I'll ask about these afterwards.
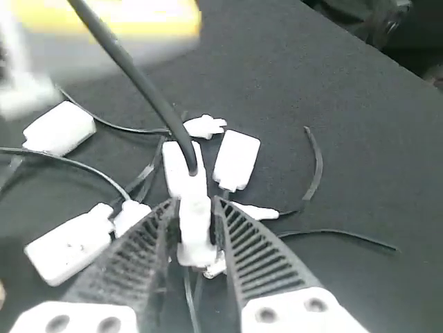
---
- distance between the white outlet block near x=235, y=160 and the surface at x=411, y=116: 23.6 cm
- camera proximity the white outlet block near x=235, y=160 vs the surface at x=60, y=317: the surface at x=60, y=317
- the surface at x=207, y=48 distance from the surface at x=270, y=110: 11.2 cm
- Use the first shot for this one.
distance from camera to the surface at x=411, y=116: 37.1 cm
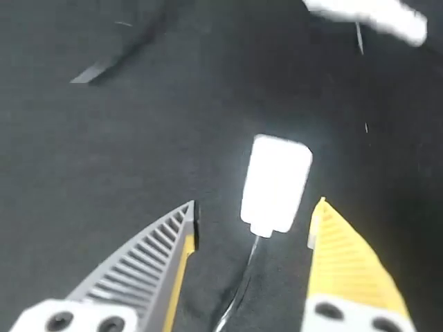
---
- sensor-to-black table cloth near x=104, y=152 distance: 20.1 cm
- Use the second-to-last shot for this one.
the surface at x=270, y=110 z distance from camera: 34.4 cm
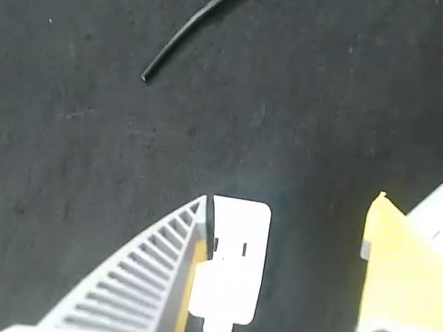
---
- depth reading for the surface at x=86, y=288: 9.1 cm
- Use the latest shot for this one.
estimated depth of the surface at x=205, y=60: 19.3 cm
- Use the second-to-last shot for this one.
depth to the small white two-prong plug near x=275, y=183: 16.2 cm
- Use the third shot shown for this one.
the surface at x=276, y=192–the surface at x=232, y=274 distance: 4.4 cm
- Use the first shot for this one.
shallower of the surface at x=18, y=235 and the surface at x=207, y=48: the surface at x=18, y=235
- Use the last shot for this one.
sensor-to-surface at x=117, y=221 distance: 19.1 cm
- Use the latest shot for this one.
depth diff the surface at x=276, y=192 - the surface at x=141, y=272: 9.4 cm
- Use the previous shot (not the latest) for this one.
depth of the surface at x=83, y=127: 20.0 cm
